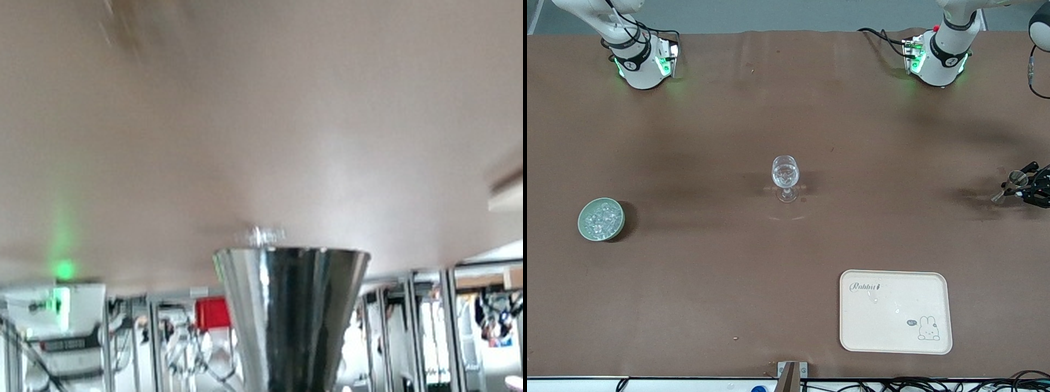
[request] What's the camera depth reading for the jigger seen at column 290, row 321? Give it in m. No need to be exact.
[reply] about 0.12 m
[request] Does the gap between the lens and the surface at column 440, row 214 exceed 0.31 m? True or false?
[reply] true
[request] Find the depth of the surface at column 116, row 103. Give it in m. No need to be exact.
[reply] about 0.29 m
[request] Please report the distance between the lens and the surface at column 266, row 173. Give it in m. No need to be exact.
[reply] about 0.44 m
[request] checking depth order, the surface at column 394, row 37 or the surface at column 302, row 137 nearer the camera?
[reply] the surface at column 394, row 37
